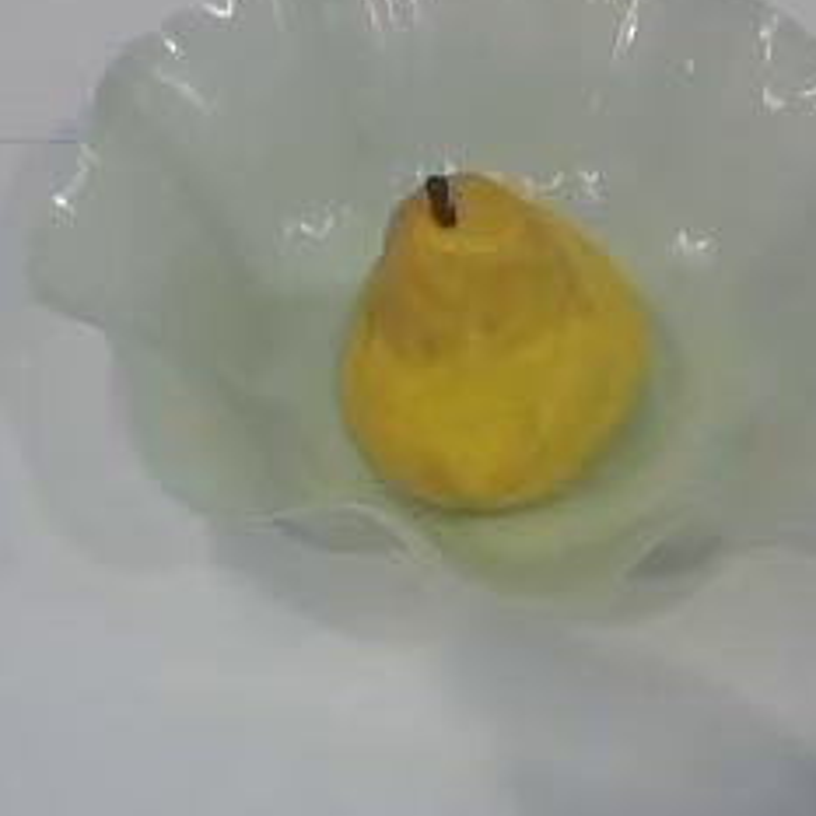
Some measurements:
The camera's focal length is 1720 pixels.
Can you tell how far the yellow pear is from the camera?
37.4 centimeters.

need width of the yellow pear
6.8 centimeters.

